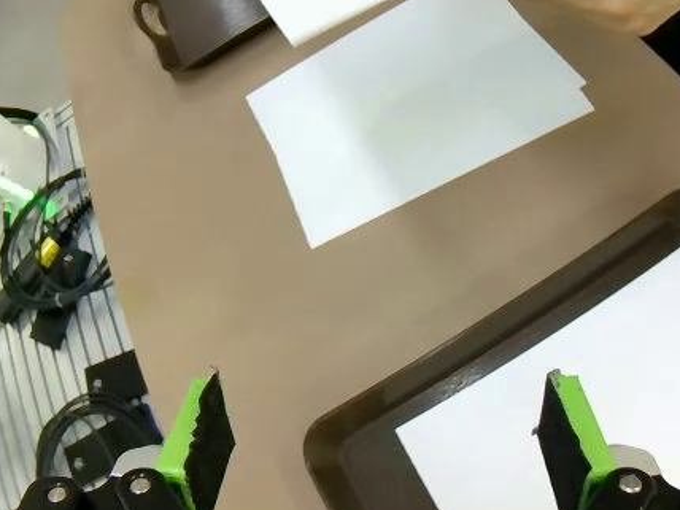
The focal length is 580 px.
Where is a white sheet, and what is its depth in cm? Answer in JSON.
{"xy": [445, 83], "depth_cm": 56.2}
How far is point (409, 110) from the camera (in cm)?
55.9
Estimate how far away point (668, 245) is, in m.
0.44
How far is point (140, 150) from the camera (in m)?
0.63
